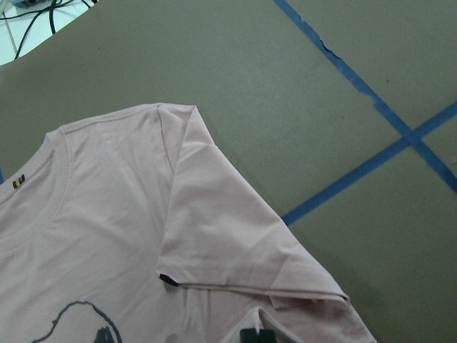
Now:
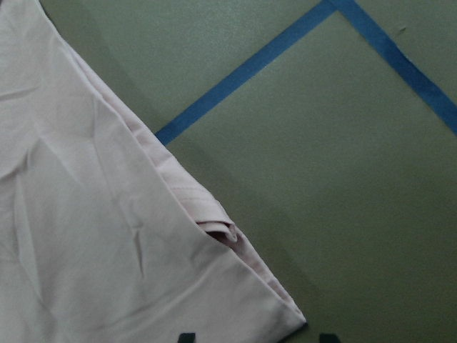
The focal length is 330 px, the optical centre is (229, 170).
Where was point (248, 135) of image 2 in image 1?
[350, 222]
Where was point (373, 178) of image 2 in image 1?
[439, 259]
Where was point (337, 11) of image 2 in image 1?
[411, 146]
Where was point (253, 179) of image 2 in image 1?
[354, 252]
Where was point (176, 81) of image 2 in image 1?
[299, 181]
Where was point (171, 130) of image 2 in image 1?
[295, 214]
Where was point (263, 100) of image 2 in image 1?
[361, 200]
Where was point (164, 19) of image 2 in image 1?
[291, 140]
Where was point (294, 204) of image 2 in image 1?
[384, 272]
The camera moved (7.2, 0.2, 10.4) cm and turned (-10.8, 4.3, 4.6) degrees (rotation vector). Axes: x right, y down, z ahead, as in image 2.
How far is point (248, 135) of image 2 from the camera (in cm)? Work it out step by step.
Match in image 1: (350, 222)
Lens distortion: small
Without the rotation = (350, 222) rotated by (10.8, -4.3, -4.6) degrees = (323, 150)
Disparity in x = 323 - 248 = 75 px
Pixels from centre = 323 - 229 = 94 px
Depth = (focal length × move right - pixels from centre × move ahead) / disparity = (330 × 7.2 - 94 × 10.4) / 75 = (2376 - 977.6) / 75 = 1398.4 / 75 = 18.6 cm
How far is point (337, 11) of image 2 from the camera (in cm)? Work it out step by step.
Match in image 1: (411, 146)
Lens distortion: small
Without the rotation = (411, 146) rotated by (10.8, -4.3, -4.6) degrees = (381, 70)
Disparity in y = 70 - 11 = 59 px
Pixels from centre = 70 - 170 = -100 px
Depth = (focal length × move down - pixels from centre × move ahead) / disparity = (330 × 0.2 - (-100) × 10.4) / 59 = (66 - (-1040)) / 59 = 1106 / 59 = 18.7 cm
